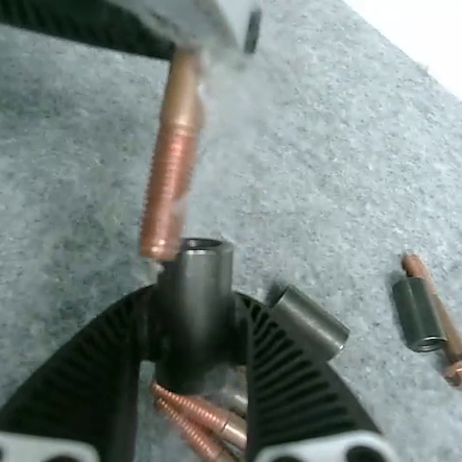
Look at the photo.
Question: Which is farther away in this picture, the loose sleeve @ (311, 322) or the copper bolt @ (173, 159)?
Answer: the loose sleeve

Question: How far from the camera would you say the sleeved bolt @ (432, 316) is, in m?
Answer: 0.223 m

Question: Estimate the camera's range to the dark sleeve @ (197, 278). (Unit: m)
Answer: 0.112 m

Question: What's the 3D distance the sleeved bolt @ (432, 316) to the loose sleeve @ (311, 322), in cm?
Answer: 6.5 cm

